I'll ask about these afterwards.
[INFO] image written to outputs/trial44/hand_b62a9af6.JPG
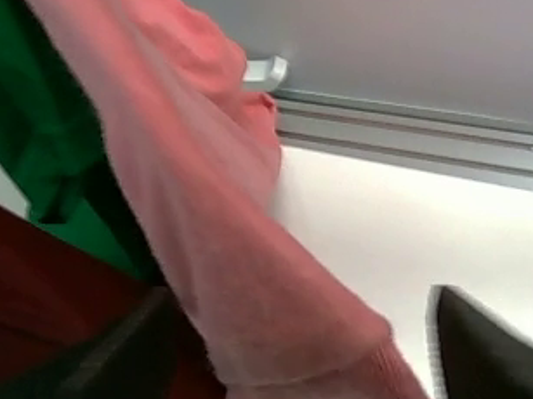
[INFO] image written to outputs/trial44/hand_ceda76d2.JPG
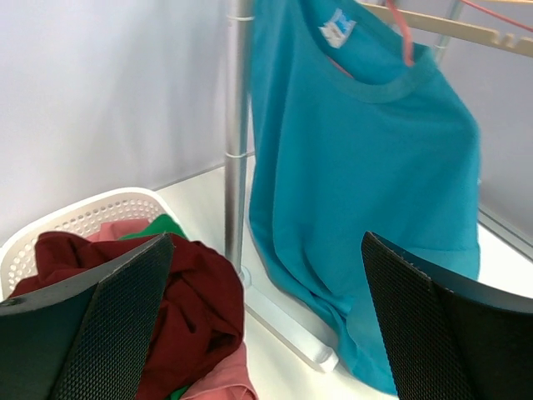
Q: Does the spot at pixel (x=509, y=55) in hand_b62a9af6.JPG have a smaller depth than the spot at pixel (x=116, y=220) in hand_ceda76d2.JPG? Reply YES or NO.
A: NO
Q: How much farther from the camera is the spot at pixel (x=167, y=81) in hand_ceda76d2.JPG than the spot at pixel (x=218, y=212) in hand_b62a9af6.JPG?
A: 17.6 inches
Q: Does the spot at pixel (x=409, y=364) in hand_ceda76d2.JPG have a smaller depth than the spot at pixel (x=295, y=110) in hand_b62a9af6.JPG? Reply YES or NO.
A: YES
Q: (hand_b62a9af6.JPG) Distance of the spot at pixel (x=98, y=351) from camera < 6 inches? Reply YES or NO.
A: YES
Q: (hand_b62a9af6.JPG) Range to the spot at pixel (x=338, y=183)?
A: 24.0 inches
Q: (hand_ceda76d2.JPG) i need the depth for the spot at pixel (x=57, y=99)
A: 18.6 inches
